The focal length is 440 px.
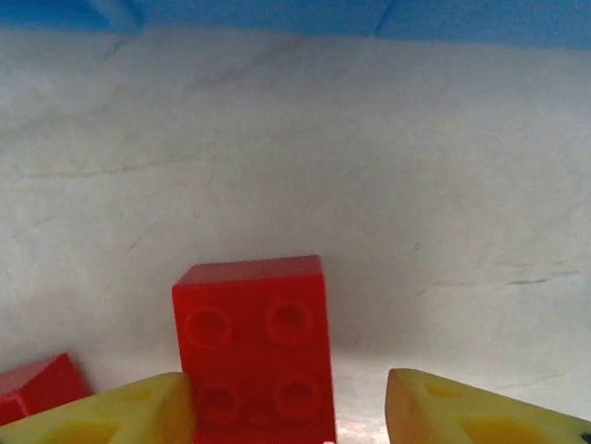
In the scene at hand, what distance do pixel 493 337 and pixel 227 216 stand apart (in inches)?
2.83

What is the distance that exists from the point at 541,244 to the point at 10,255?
5.12 inches

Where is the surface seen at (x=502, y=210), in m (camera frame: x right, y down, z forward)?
(0.049, -0.003, 0.105)

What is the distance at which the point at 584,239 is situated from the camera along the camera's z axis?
10.5 cm

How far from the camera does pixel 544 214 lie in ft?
0.343

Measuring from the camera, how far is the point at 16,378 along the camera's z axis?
100mm

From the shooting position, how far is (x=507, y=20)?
3.48 inches

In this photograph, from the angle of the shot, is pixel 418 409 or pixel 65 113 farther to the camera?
pixel 65 113

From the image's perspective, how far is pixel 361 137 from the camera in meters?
0.102

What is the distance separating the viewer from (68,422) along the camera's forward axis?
0.223 feet

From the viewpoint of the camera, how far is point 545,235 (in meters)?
0.105

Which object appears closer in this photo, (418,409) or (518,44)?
(418,409)

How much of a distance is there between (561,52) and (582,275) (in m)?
0.052

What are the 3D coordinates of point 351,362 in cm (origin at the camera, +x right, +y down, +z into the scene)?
(1.4, 3.5, 11.0)

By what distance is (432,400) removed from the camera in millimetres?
74

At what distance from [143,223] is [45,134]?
31mm

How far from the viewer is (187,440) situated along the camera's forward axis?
87 mm

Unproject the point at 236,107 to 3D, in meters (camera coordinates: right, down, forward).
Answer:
(-0.014, -0.026, 0.101)

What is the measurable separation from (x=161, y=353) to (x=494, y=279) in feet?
0.278
